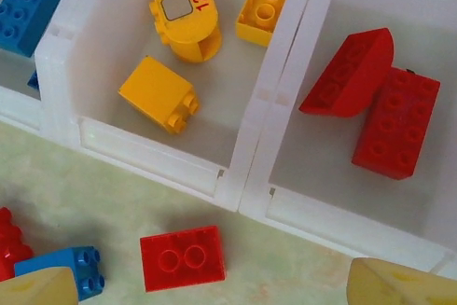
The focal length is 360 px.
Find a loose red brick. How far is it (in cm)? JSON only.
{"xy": [183, 258], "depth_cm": 21.8}
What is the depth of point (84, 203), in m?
0.26
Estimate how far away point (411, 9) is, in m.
0.24
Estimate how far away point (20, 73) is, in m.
0.29
